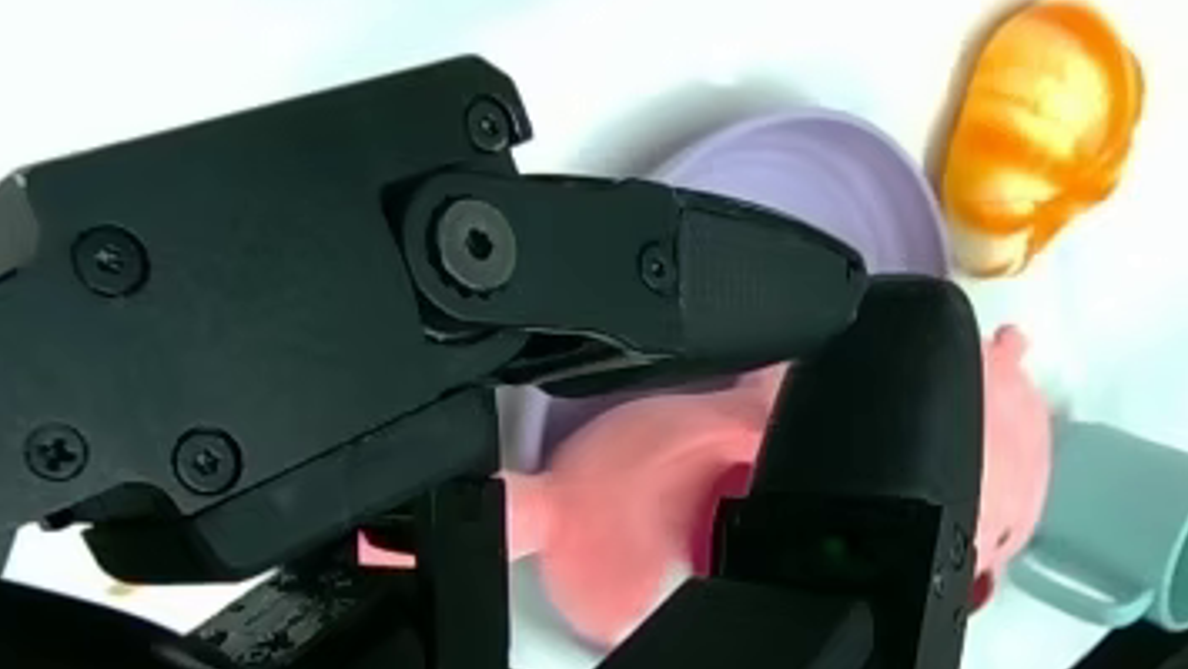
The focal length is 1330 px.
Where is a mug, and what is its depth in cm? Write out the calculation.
Location: (1142, 536)
Edge pixels: (1107, 623), (1167, 445)
Span in pixels = sqrt((1167 - 1107)^2 + (623 - 445)^2) = 188 px
Real span: about 8.2 cm
Distance from the camera = focal length * real span / span in pixels = 1330 * 8.2 / 188 = 58.0 cm
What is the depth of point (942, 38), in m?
0.479
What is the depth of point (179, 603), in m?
0.317
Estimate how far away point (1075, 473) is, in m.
0.590
